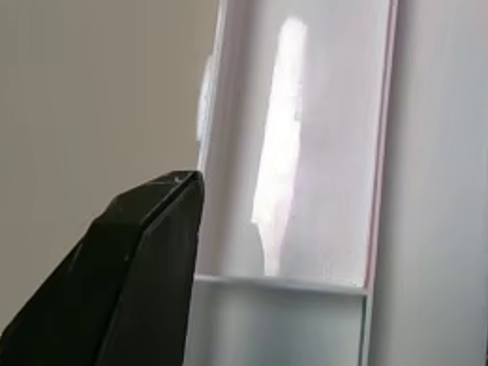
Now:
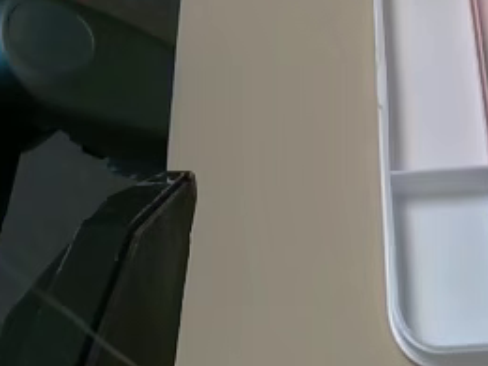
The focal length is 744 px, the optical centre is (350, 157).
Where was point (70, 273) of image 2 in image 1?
on the gripper
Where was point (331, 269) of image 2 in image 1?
out of view
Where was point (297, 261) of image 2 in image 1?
out of view
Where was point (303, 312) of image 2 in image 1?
out of view
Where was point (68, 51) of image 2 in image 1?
out of view
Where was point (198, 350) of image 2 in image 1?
out of view
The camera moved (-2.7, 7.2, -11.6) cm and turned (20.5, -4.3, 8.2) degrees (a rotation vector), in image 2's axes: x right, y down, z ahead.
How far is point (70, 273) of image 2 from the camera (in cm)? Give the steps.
Same point in image 1: it moves with the camera, so can't triangulate
Depth ~ 9.1 cm
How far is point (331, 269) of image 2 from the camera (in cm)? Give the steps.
Same point in image 1: out of view, so can't triangulate
Depth ~ 24.6 cm
